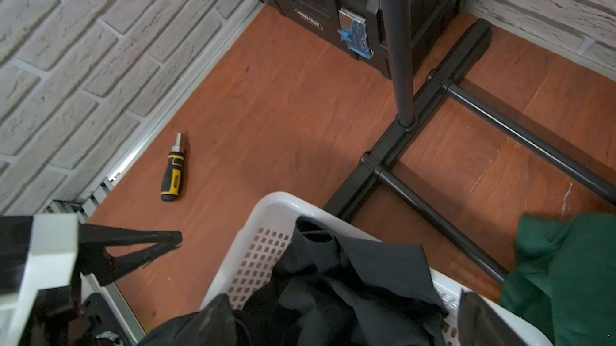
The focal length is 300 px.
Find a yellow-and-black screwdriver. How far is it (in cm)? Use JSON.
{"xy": [172, 182], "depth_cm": 51.8}
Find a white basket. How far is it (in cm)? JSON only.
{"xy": [261, 242], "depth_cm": 38.5}
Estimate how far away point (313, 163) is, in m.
0.489
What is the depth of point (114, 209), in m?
0.556
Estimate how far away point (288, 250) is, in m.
0.416
